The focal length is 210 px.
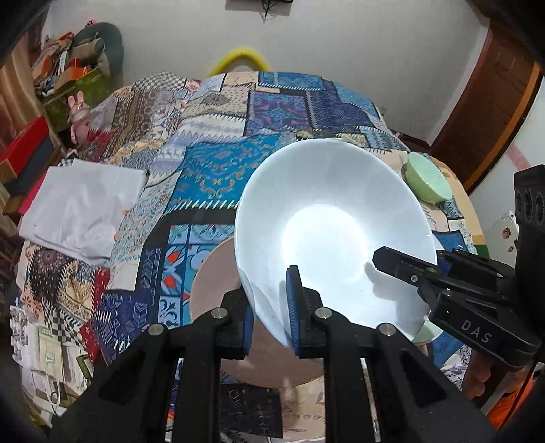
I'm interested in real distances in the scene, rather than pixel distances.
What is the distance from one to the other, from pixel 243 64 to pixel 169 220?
1.395 meters

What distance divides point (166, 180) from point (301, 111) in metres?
0.483

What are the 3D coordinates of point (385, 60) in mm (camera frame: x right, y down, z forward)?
(904, -1287, 1131)

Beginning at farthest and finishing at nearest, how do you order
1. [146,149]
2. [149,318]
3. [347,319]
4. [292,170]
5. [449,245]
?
[146,149], [449,245], [149,318], [292,170], [347,319]

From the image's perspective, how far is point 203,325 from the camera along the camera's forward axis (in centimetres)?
6.9

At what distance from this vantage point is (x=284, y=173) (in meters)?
0.132

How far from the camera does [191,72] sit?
44.44 inches

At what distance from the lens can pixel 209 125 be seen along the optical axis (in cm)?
49.5

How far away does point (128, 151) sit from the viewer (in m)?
0.526

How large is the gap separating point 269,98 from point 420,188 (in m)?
0.550

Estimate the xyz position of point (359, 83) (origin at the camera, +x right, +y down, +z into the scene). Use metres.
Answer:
(0.706, -1.118, 1.347)

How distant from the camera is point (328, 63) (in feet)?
3.938

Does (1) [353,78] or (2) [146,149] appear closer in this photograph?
(2) [146,149]

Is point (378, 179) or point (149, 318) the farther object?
point (149, 318)

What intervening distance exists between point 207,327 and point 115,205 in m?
0.499

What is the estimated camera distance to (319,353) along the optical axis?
6.5 cm

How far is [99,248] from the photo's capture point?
0.364 metres
